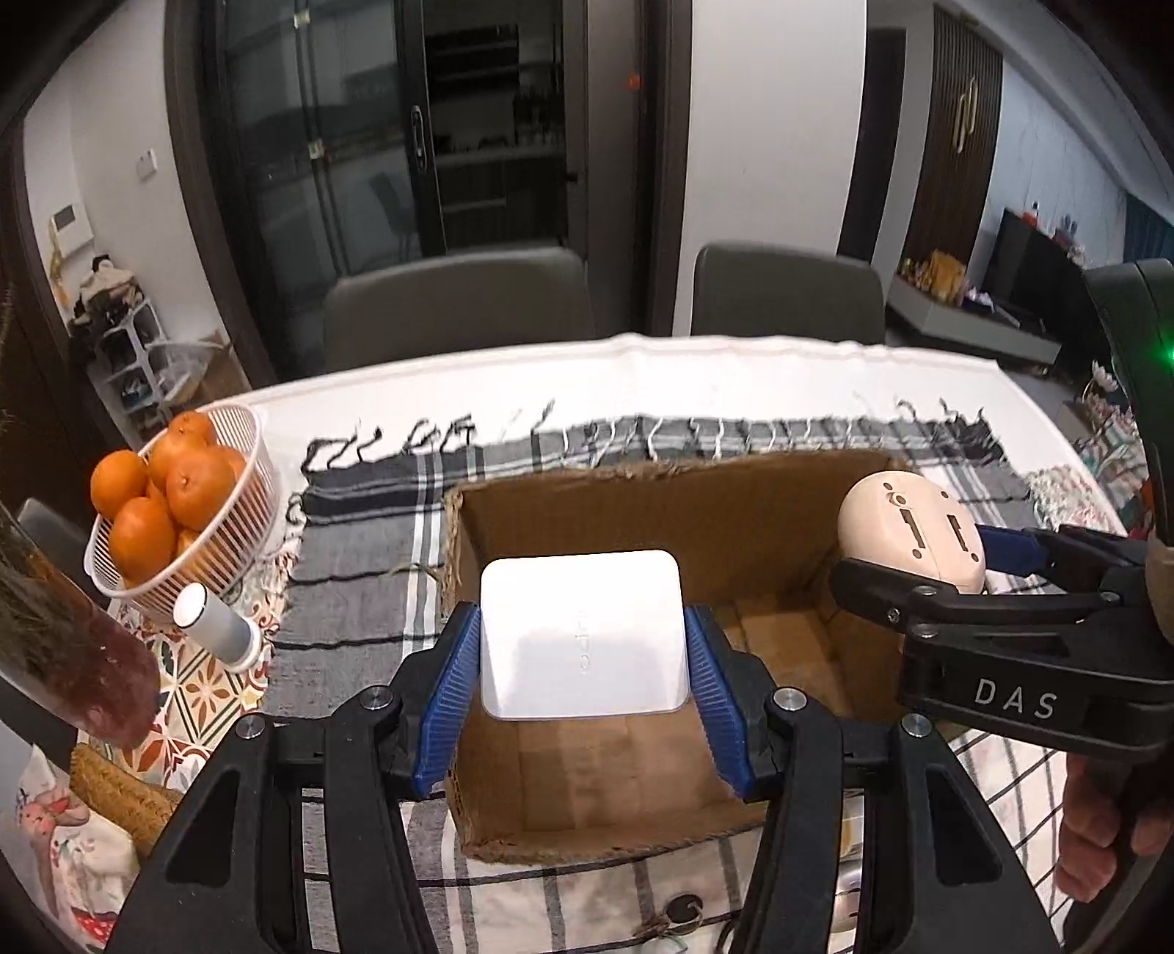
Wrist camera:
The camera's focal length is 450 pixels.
<question>The flat white box at column 584, row 635 — how wide is it in reality?
a) 0.107 m
b) 0.220 m
c) 0.052 m</question>
<answer>c</answer>
<question>Say the depth of the small white cylinder at column 217, row 621.
a) 0.454 m
b) 0.241 m
c) 0.857 m</question>
<answer>b</answer>
<question>How much distance separates the camera from the flat white box at column 584, row 635?
a) 0.107 m
b) 0.063 m</question>
<answer>a</answer>
<question>I need the actual distance from the open cardboard box at column 646, row 507 to the flat white box at column 584, row 635, not the on-screen one.
a) 0.113 m
b) 0.030 m
c) 0.217 m
d) 0.059 m</question>
<answer>a</answer>
